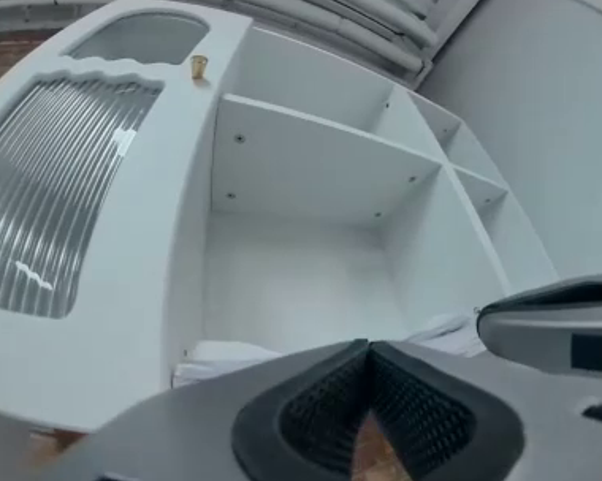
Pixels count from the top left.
How much farther away does point (461, 16) sit than point (404, 187)? Roughly is fine.
15 inches

Guess how far point (297, 16) is from the lens. Roughly is fine.
32 inches

How far from the camera would you say point (555, 64) is? Roughly is fine.
18 inches

How much distance separates the camera from point (374, 244)? Roughly is fine.
22 inches

Tell which is farther away: point (453, 10) or point (330, 154).
point (453, 10)

how far between point (374, 244) and point (404, 187)
Roughly is fine.
6 inches

